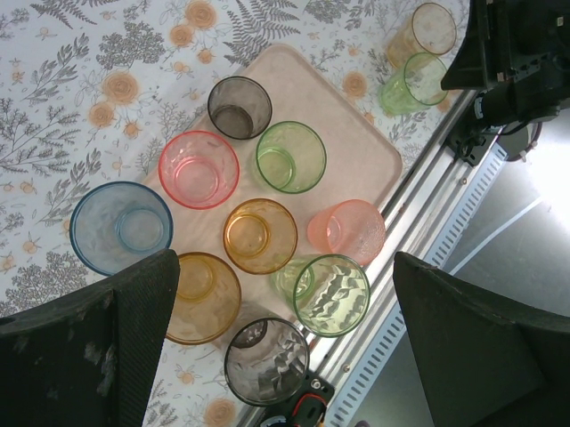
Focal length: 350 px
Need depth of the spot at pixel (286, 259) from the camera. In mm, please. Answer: The camera is 383mm from the spot at pixel (286, 259).
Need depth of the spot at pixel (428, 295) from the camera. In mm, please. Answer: The camera is 112mm from the spot at pixel (428, 295).
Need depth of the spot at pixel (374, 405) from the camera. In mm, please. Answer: The camera is 513mm from the spot at pixel (374, 405).
